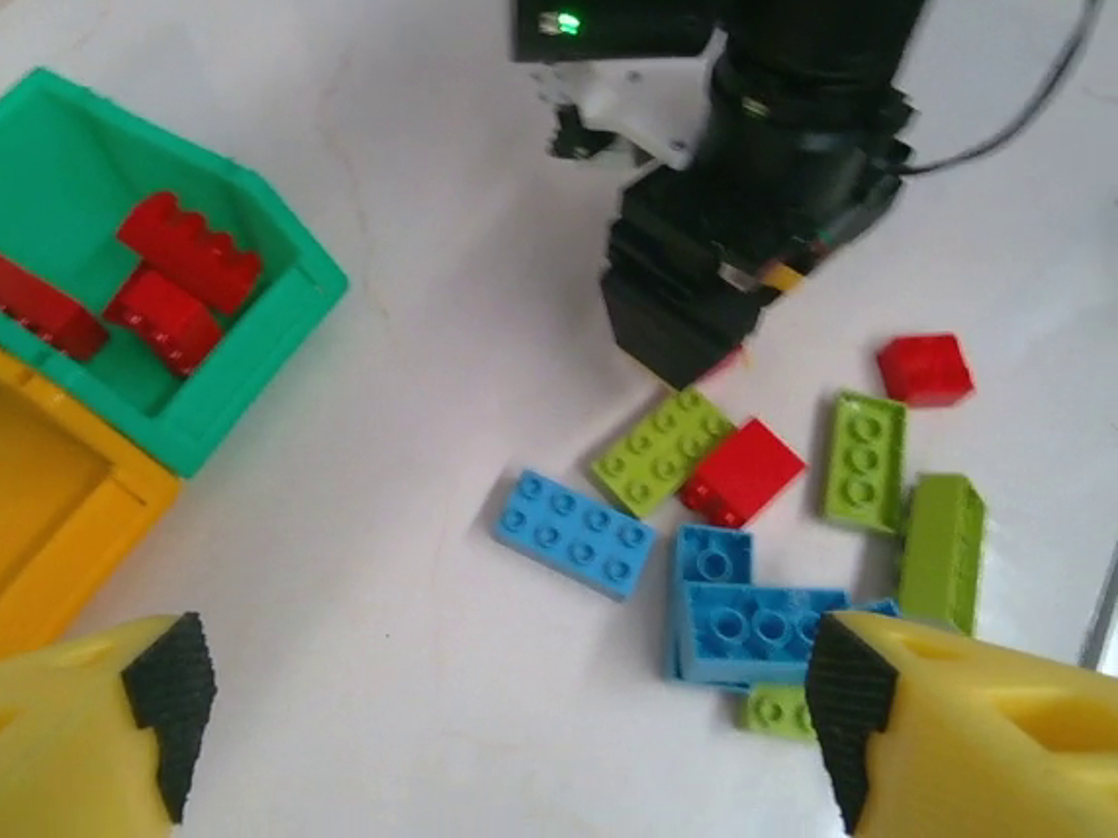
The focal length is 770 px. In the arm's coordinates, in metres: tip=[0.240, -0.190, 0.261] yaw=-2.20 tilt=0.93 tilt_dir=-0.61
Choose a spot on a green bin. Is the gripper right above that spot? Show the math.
Green bin: at (2, 163)
Going straight down, the gripper lands at: (519, 735)
Error right in the image ~ -0.243 m
Error up in the image ~ 0.246 m
Image right, in the arm's axes = (cos(yaw), sin(yaw)) = (cos(-2.20), sin(-2.20)) = (-0.589, -0.808)
Image up, in the arm's axes = (-sin(yaw), cos(yaw)) = (0.808, -0.589)
Move = error right * image right + error up * image up = -0.243 * (-0.589, -0.808) + 0.246 * (0.808, -0.589) = (0.342, 0.051) m
Target = tip + move = (0.240, -0.190) + (0.342, 0.051) = (0.582, -0.139) m
Length of the move = sqrt(0.342**2 + 0.051**2) = 0.346 m
Lined up (within 0.02 m)? 0.346 >= 0.02, so no
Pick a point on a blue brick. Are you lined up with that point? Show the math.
Blue brick: at (574, 533)
Going straight down, the gripper lands at: (519, 735)
Error right in the image ~ 0.025 m
Error up in the image ~ 0.078 m
Image right, in the arm's axes = (cos(yaw), sin(yaw)) = (cos(-2.20), sin(-2.20)) = (-0.589, -0.808)
Image up, in the arm's axes = (-sin(yaw), cos(yaw)) = (0.808, -0.589)
Move = error right * image right + error up * image up = 0.025 * (-0.589, -0.808) + 0.078 * (0.808, -0.589) = (0.048, -0.066) m
Target = tip + move = (0.240, -0.190) + (0.048, -0.066) = (0.288, -0.256) m
Length of the move = sqrt(0.048**2 + (-0.066)**2) = 0.082 m
Lined up (within 0.02 m)? 0.082 >= 0.02, so no
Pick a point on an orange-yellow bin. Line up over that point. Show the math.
Orange-yellow bin: at (51, 555)
Going straight down, the gripper lands at: (519, 735)
Error right in the image ~ -0.183 m
Error up in the image ~ 0.062 m
Image right, in the arm's axes = (cos(yaw), sin(yaw)) = (cos(-2.20), sin(-2.20)) = (-0.589, -0.808)
Image up, in the arm's axes = (-sin(yaw), cos(yaw)) = (0.808, -0.589)
Move = error right * image right + error up * image up = -0.183 * (-0.589, -0.808) + 0.062 * (0.808, -0.589) = (0.158, 0.111) m
Target = tip + move = (0.240, -0.190) + (0.158, 0.111) = (0.398, -0.079) m
Length of the move = sqrt(0.158**2 + 0.111**2) = 0.193 m
Lined up to begin with (within 0.02 m)? 0.193 >= 0.02, so no
